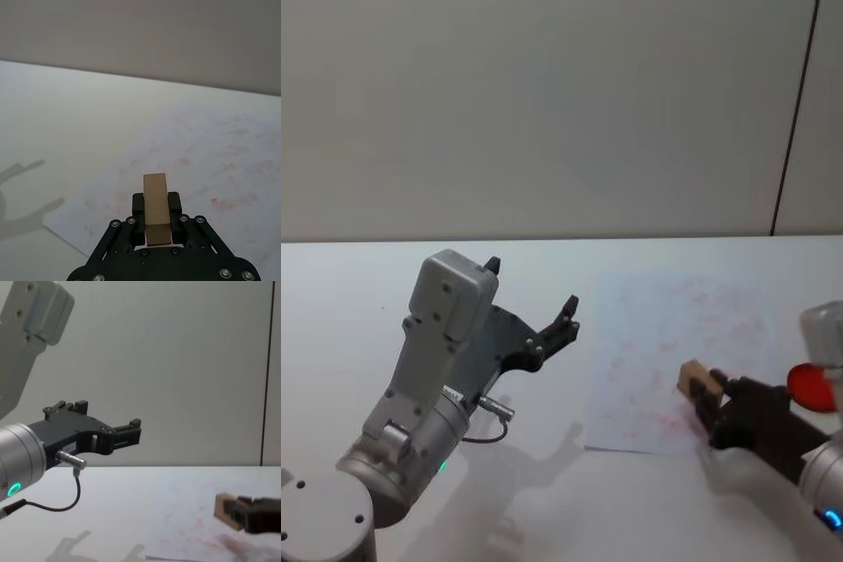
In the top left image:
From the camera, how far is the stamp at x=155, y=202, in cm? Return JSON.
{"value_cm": 16.5}

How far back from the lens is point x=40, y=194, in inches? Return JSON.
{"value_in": 10.7}

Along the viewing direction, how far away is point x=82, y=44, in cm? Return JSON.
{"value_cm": 54.5}

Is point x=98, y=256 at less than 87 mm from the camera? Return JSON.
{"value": false}

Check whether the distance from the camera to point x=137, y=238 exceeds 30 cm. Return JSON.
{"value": false}

